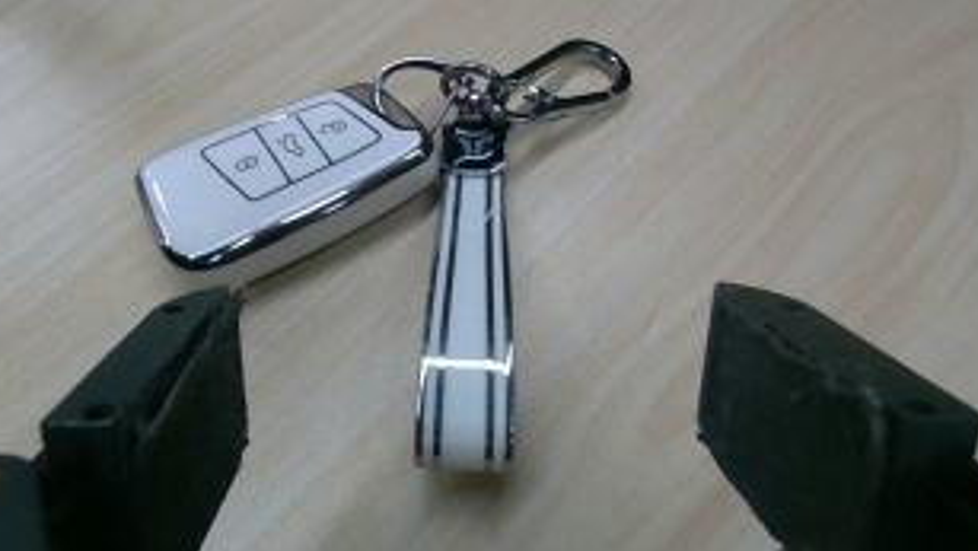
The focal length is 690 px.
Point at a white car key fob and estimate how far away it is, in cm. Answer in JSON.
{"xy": [262, 189], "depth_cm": 15.2}
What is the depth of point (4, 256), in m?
0.169
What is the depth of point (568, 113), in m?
0.171
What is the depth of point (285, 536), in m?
0.131
